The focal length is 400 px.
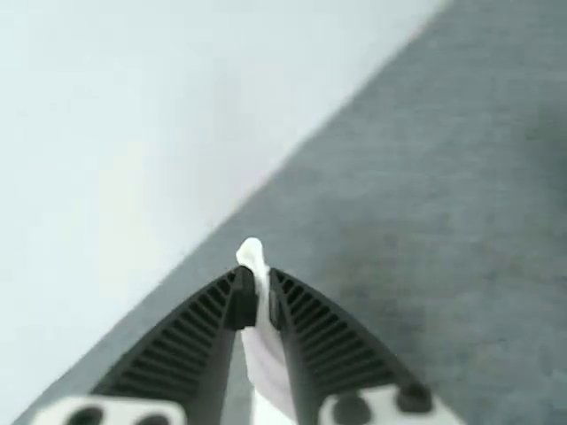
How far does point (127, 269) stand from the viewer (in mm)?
436

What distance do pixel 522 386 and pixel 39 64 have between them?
436 mm

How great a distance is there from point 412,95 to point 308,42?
0.501 feet

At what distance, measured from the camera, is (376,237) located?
0.411 metres

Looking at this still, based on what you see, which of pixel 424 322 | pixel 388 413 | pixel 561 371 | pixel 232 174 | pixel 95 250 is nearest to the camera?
pixel 388 413

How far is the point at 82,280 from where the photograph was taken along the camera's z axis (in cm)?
40.7

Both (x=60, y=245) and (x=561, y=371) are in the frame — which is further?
(x=60, y=245)

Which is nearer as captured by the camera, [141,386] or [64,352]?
[141,386]

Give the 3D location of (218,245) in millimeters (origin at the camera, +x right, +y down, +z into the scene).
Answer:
(-76, 38, 479)

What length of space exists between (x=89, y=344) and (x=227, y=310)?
16.22 inches

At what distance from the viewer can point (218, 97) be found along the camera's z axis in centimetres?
41.2

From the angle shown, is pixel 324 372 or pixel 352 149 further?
pixel 352 149

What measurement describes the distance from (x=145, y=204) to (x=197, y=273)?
104 mm

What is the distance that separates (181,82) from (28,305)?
0.258 metres

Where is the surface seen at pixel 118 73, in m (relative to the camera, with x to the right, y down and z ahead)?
(-0.139, -0.120, 0.341)

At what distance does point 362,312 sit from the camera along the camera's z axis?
0.371 meters

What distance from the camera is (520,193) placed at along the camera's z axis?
15.14 inches

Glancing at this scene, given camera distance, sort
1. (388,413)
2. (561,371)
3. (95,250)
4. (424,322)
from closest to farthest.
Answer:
1. (388,413)
2. (561,371)
3. (424,322)
4. (95,250)

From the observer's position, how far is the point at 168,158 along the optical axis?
406 millimetres

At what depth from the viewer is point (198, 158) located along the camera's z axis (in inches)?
16.87

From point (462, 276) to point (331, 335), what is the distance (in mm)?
301

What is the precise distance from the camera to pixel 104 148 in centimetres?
36.1

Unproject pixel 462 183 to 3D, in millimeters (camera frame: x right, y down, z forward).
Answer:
(186, -31, 412)
